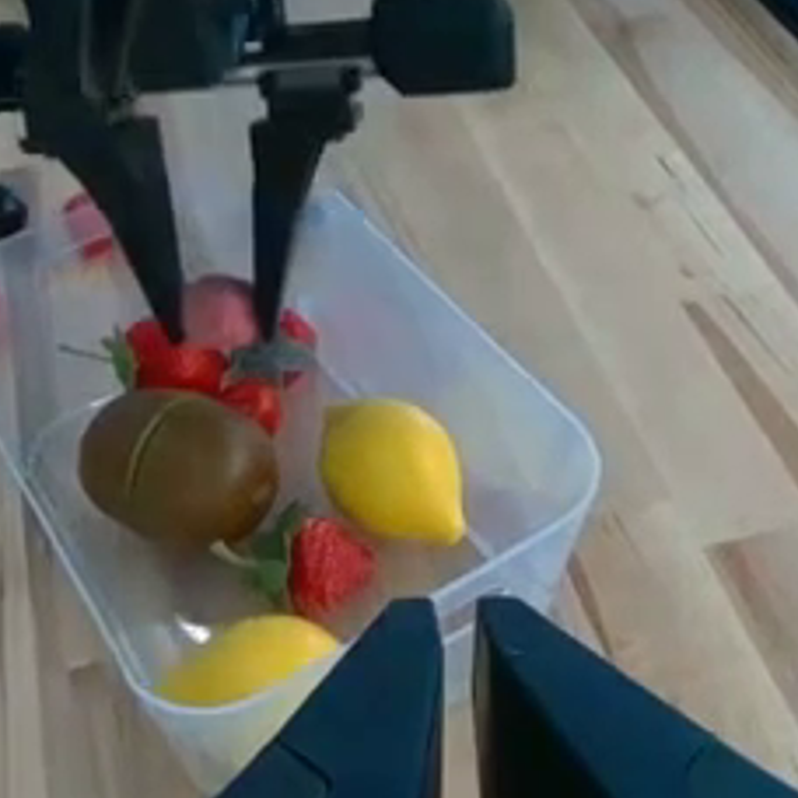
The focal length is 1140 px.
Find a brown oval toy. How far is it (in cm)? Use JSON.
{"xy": [176, 460], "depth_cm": 35.5}
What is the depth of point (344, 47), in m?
0.345
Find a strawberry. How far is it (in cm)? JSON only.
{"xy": [253, 397], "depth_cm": 39.1}
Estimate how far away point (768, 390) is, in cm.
43.1
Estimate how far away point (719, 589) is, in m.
0.376
